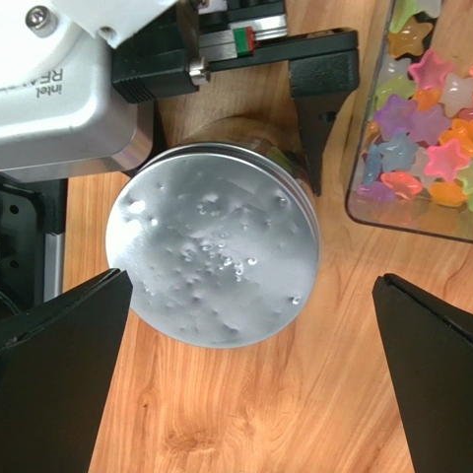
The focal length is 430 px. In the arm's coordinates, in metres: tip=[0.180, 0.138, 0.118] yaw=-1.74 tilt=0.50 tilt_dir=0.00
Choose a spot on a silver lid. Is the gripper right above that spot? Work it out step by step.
Silver lid: at (212, 232)
Where the gripper would land: (254, 264)
Offset right in the image ≈ -0.015 m
Offset up in the image ≈ 0.013 m
Image right, in the arm's axes = (cos(yaw), sin(yaw)) = (cos(-1.74), sin(-1.74)) = (-0.168, -0.986)
Image up, in the arm's axes = (-sin(yaw), cos(yaw)) = (0.986, -0.168)
Move = offset right × image right + offset up × image up = -0.015 × (-0.168, -0.986) + 0.013 × (0.986, -0.168) = (0.015, 0.013) m
Goal = tip + move = (0.180, 0.138) + (0.015, 0.013) = (0.195, 0.151) m
Distance to move = √(0.015² + 0.013²) = 0.01985 m
Lined up (within 0.02 m)? 0.01985 < 0.02, so yes
